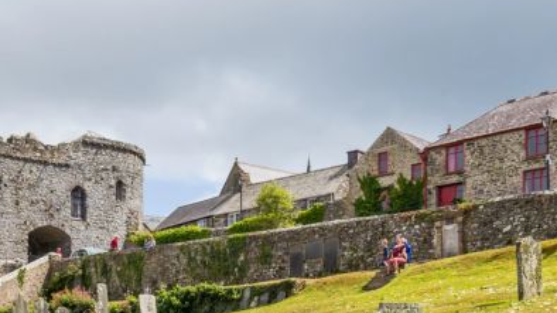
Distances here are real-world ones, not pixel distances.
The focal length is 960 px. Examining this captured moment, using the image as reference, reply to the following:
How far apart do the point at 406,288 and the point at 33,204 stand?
42.7 m

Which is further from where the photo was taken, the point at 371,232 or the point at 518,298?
the point at 371,232

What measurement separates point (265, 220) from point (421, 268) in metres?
27.1

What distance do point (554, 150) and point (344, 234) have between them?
66.8 feet

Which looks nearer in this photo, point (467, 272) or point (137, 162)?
point (467, 272)

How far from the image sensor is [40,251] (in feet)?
234

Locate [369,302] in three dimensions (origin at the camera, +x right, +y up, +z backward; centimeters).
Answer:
(264, -427, -2862)

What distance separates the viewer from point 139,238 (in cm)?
6096

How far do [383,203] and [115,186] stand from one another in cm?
2045

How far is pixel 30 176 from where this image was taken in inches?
2670

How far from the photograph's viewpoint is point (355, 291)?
33275mm

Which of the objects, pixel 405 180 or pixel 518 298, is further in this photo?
pixel 405 180

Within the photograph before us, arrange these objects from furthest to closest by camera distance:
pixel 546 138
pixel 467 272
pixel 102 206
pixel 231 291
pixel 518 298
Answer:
1. pixel 102 206
2. pixel 546 138
3. pixel 231 291
4. pixel 467 272
5. pixel 518 298

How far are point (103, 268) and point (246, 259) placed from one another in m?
9.61

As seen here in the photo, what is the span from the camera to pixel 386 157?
69.5m

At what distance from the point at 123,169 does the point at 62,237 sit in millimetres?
7301

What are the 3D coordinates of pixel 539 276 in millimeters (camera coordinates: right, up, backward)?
(6172, -2868, -23681)

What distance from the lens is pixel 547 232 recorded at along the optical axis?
3544cm

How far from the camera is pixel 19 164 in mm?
67318

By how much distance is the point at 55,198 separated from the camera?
68795mm

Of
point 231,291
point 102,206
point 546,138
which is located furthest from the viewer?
point 102,206

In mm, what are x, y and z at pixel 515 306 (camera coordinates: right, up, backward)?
(5309, -3389, -22385)

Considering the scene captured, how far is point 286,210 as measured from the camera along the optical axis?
236 feet
